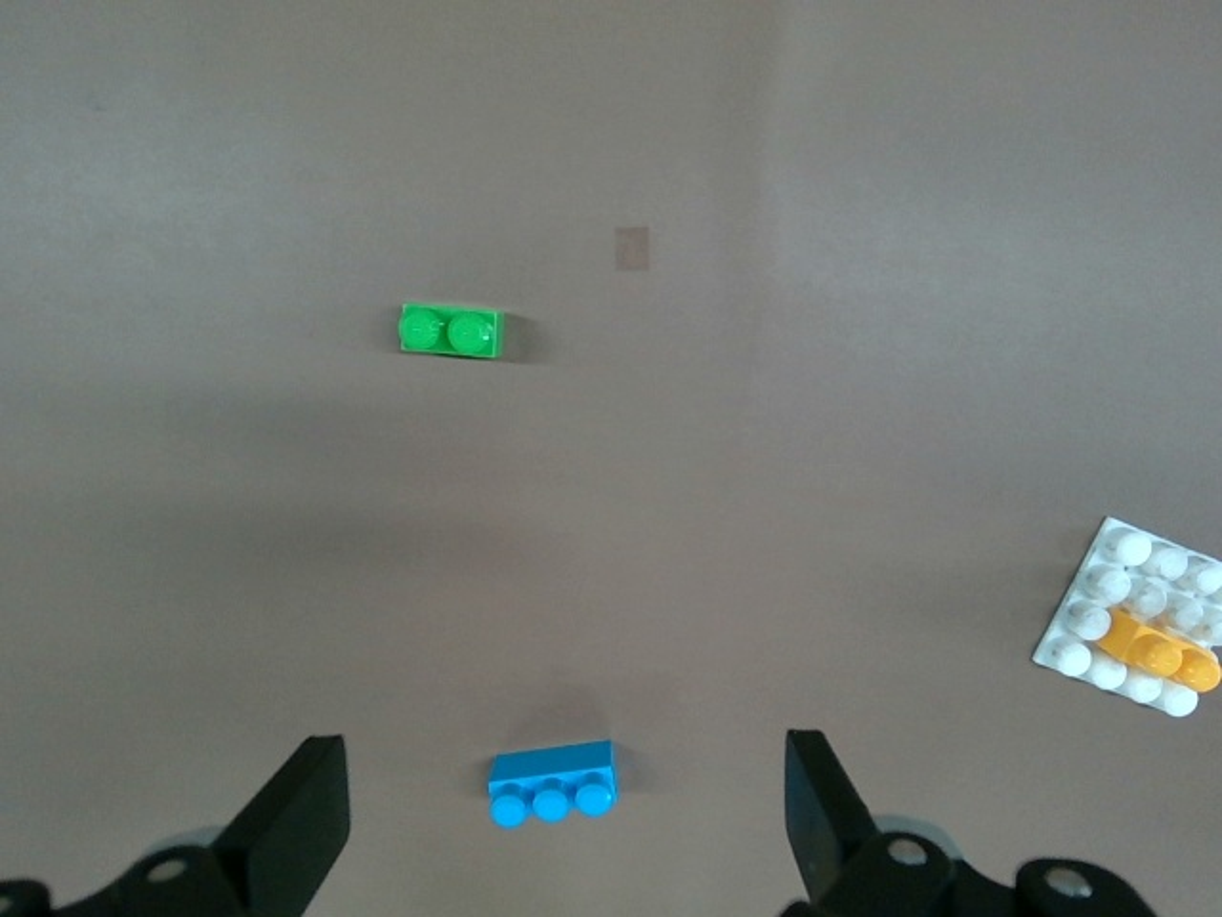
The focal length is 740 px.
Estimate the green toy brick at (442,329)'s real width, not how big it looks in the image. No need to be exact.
30 millimetres
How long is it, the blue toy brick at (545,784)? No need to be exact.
94 millimetres
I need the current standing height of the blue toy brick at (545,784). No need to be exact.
48 millimetres
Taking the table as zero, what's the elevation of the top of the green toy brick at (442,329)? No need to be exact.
51 millimetres
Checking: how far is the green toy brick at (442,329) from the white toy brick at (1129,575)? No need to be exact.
536 millimetres
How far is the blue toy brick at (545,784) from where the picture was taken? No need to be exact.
550 millimetres
